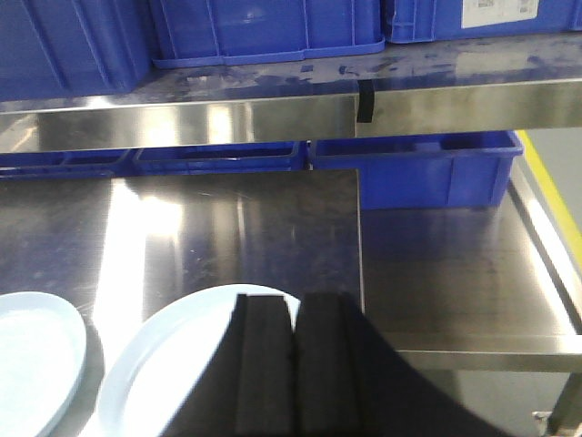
distance from camera to the black tape strip seen at (365, 100), in cm? -> 50.9 cm
From the point at (313, 60), how far is the black tape strip seen at (365, 100), in cm? -> 17.5 cm
whats closer to the camera the point at (214, 53) or the point at (288, 230) -> The point at (288, 230)
If I drew a straight line from the point at (288, 230) to the point at (154, 71), how long would it be, in cm? -> 35.8 cm
Could you check if the point at (262, 225) is closer to the camera than 75 cm? -> Yes
Which object, the point at (154, 71) or the point at (451, 111), has more distance to the camera? -> The point at (154, 71)
